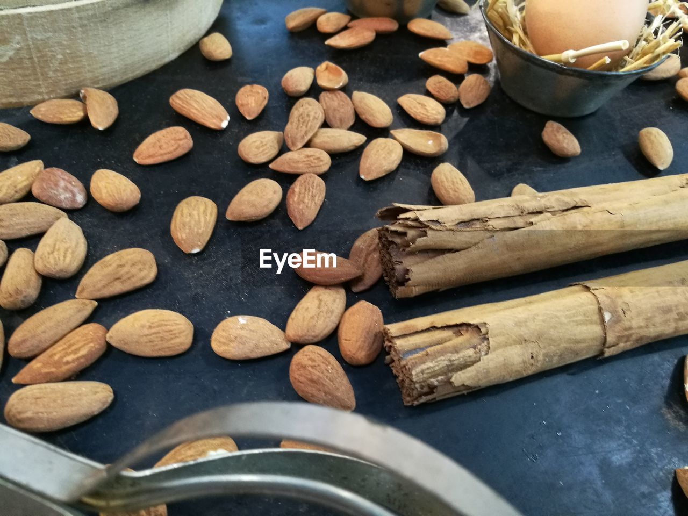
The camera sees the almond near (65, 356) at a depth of 19.3 centimeters.
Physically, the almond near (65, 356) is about 2.4 centimeters in length.
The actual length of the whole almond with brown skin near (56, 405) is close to 2.4 centimeters.
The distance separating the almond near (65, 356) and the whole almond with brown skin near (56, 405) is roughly 1.3 centimeters.
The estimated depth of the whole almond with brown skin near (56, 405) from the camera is 18.5 centimeters.
